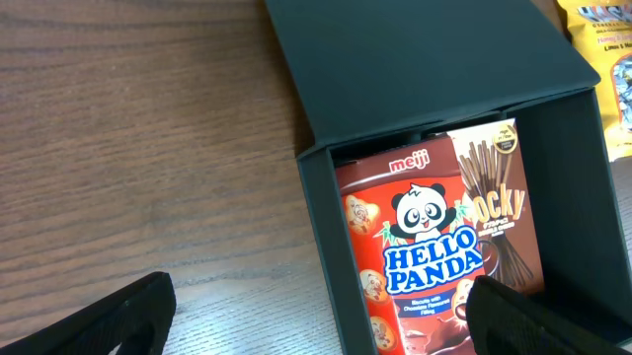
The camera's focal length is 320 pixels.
What's the left-right and up-down distance between where the gripper is pointing and the yellow pack? Use inches.
right: 10.3 / up: 3.0
Moving forward 5 inches along where it's aimed, does the hand stay short of the yellow pack?
yes
Say whether the arm needs to shift left or right to align with the Hello Panda box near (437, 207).
right
Distance from the jaw tips to the Hello Panda box along the approach axis? Use inches. Number only.
3.3
